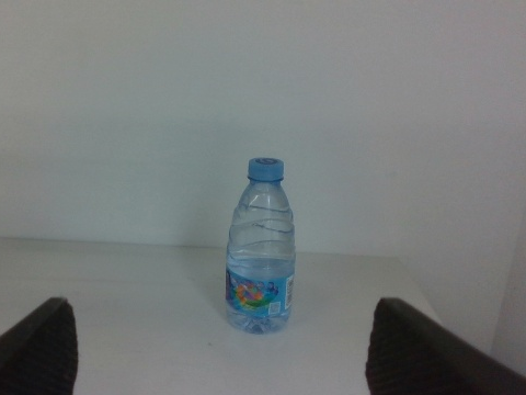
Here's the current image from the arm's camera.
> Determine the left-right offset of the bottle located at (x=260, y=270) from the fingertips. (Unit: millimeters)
Around 48 mm right.
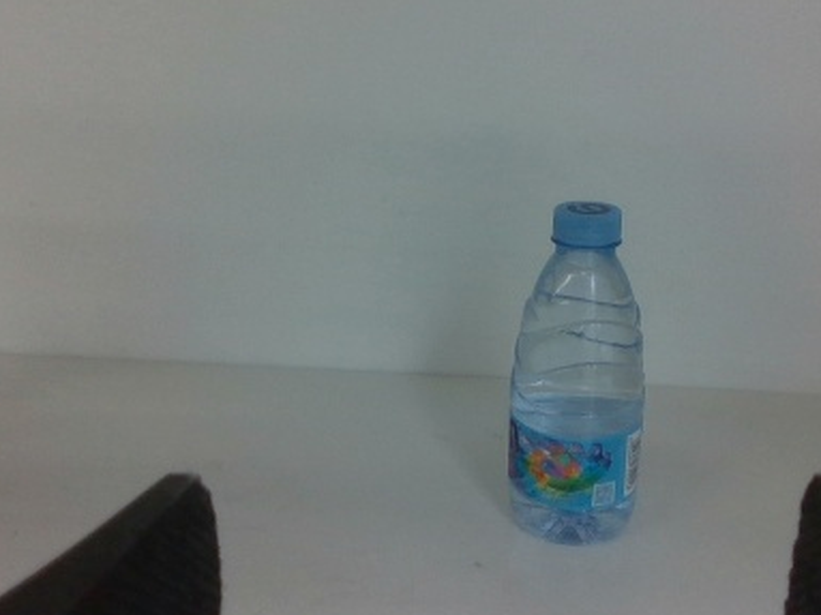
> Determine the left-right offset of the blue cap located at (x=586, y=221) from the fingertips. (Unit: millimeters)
Around 49 mm right.
